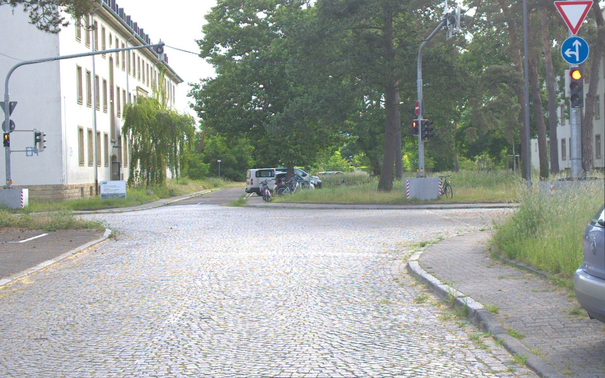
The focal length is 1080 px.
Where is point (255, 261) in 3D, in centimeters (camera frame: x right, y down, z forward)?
(-76, 128, 1814)

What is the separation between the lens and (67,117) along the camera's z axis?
183 ft

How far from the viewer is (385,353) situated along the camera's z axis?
29.7ft

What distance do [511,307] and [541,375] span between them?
115 inches

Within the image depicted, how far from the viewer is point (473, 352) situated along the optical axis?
369 inches

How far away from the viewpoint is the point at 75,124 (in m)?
56.7

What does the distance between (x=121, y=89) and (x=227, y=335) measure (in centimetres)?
6466

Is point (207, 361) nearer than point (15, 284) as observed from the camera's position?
Yes

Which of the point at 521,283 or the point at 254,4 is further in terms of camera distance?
the point at 254,4

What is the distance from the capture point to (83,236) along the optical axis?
26.0 metres

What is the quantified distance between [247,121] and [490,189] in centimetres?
1926

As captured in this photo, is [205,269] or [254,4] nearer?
[205,269]

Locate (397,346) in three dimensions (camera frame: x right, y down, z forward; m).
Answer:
(0.84, 1.40, 9.41)

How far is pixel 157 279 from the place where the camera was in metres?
15.5

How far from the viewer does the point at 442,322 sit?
11229 millimetres

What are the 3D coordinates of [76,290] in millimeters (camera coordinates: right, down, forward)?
(-3014, 1407, 14553)

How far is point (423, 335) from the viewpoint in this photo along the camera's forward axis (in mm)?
10089

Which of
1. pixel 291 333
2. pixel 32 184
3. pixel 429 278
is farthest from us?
pixel 32 184

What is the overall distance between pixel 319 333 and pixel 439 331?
3.97ft

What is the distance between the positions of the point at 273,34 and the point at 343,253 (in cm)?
4509

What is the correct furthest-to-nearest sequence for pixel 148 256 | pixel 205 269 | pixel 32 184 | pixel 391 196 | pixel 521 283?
pixel 32 184
pixel 391 196
pixel 148 256
pixel 205 269
pixel 521 283

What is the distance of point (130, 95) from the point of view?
76.8m

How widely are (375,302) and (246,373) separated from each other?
4.63 meters
